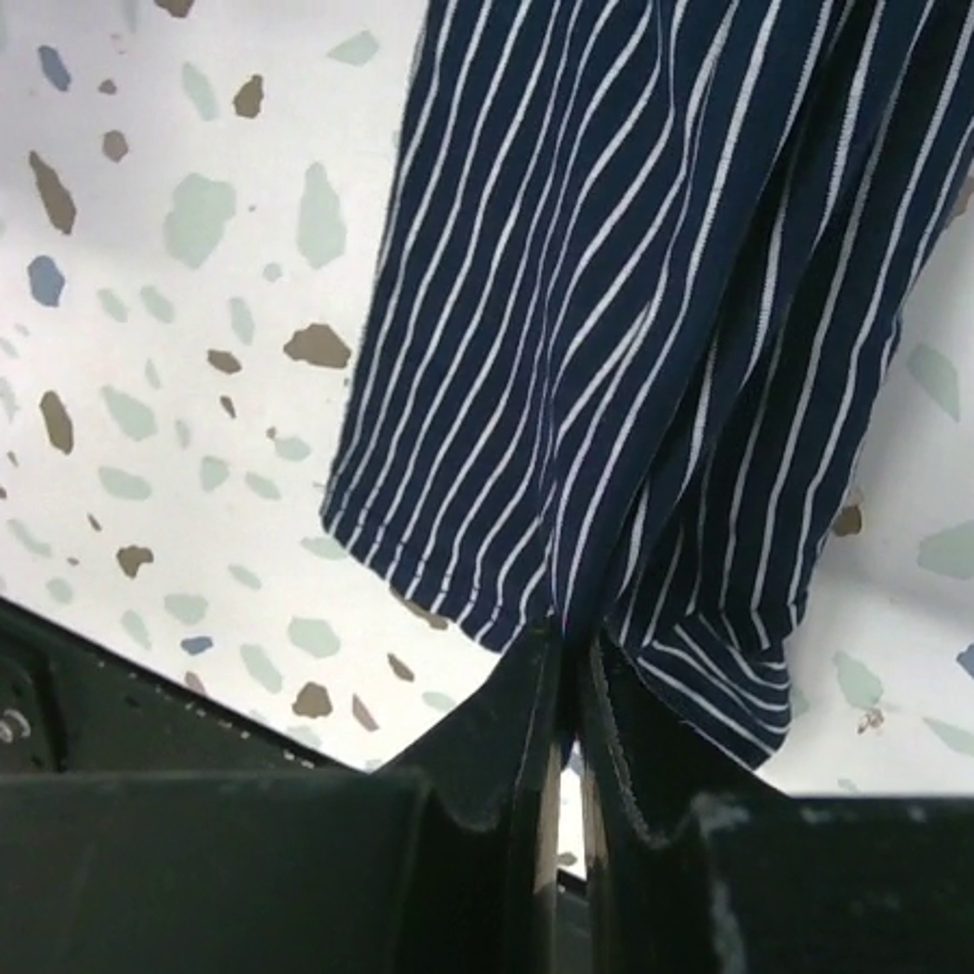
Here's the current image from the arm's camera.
Sighting down the gripper, is the striped cloth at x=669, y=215 within 0.04 metres of that line?
(A) Yes
(B) No
B
Question for the scene: gripper goes 0.02 metres ahead in its facing direction — is the striped cloth still beyond it?
(A) No
(B) Yes
B
